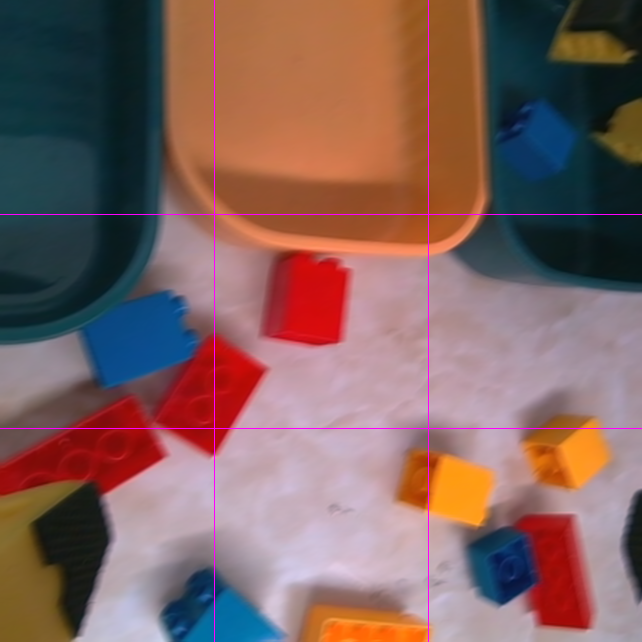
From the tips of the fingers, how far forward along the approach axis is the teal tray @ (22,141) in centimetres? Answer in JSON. {"value_cm": 19.0}
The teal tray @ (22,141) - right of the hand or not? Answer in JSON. {"value": false}
